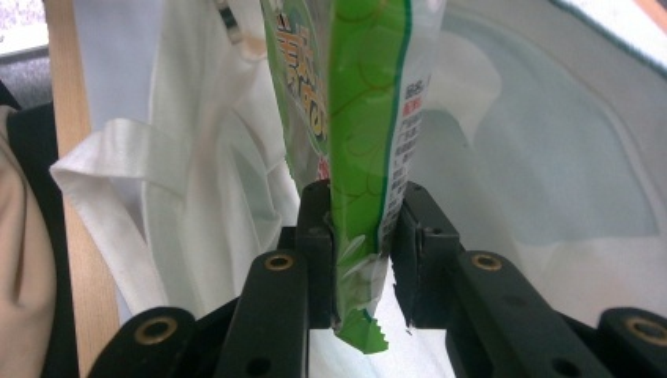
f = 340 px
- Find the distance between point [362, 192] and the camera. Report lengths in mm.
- Point [362, 192] sits about 72 mm away.
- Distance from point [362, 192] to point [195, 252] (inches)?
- My estimate is 4.7 in.
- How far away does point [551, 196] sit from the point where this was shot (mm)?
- Somewhere near 188 mm.
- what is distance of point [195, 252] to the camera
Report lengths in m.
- Roughly 0.163 m from the viewpoint.
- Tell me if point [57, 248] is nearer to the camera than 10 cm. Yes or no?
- no
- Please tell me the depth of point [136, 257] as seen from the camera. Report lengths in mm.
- Roughly 205 mm.
